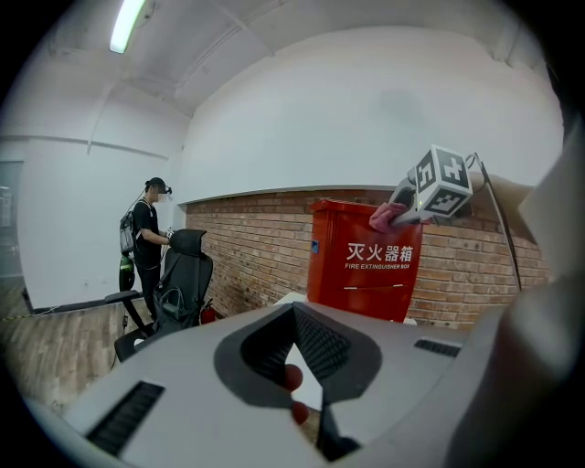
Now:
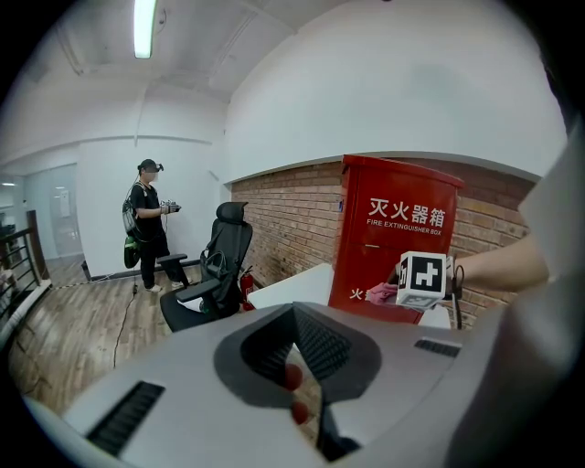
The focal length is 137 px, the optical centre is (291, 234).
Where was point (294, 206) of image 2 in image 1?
[256, 233]
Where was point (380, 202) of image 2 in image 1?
[357, 246]
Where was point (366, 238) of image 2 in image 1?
[344, 281]
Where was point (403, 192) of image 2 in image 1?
[377, 235]
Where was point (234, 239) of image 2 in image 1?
[192, 274]
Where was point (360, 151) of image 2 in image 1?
[326, 184]
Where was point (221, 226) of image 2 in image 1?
[176, 257]
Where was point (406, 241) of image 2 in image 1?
[380, 279]
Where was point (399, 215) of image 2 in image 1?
[374, 256]
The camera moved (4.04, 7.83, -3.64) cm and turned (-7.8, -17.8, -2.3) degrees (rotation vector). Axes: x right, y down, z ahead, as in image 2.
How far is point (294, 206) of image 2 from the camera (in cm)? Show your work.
In image 1: (256, 233)
Lens distortion: small
Corrected for the turn = (256, 233) rotated by (7.8, 17.8, 2.3) degrees = (300, 214)
Disparity in y = 214 - 206 = 8 px, too small to triangulate
Estimated depth ≈ 117.1 cm
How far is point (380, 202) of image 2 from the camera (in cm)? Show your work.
In image 1: (357, 246)
Lens distortion: too large to triangulate
Estimated depth ≈ 30.0 cm
